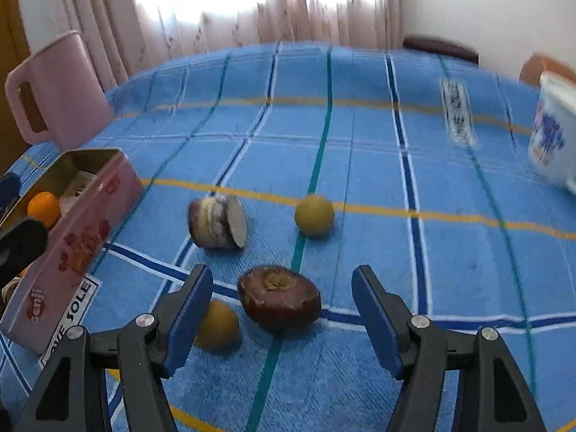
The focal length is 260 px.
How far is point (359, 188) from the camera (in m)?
0.187
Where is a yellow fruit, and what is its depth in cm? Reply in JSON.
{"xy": [314, 216], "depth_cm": 15.5}
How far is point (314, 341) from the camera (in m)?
0.116
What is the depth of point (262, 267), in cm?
12.9
